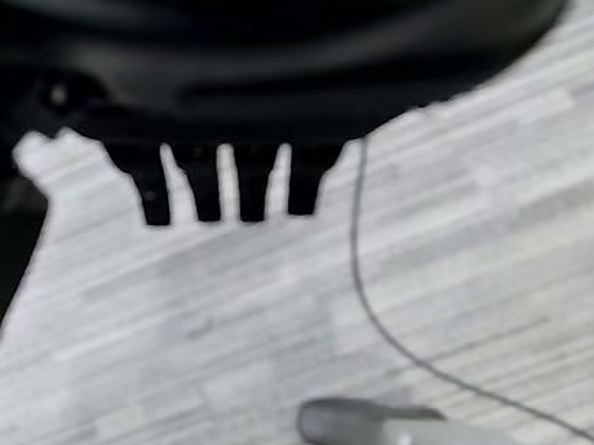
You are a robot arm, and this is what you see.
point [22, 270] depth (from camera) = 7.3 centimeters
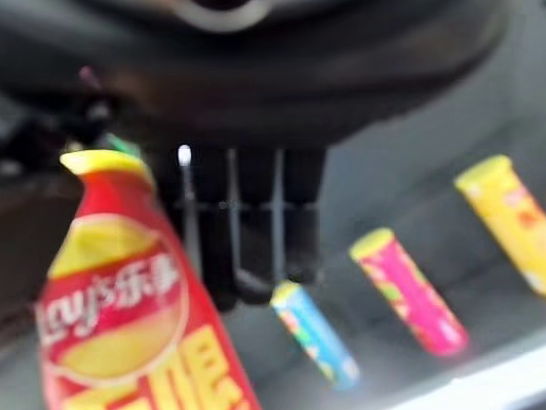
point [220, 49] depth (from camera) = 4.8 centimeters
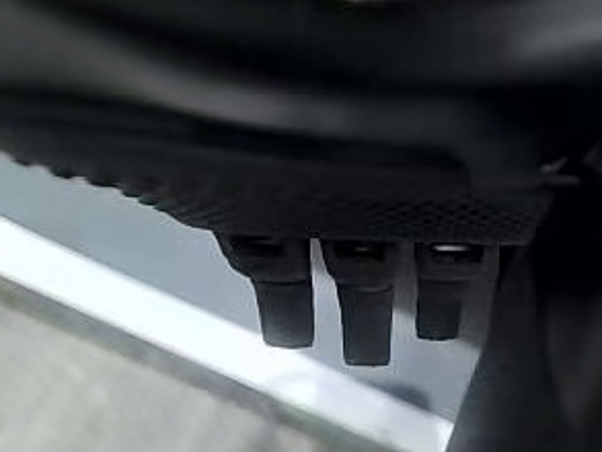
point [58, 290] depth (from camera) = 48.8 centimeters
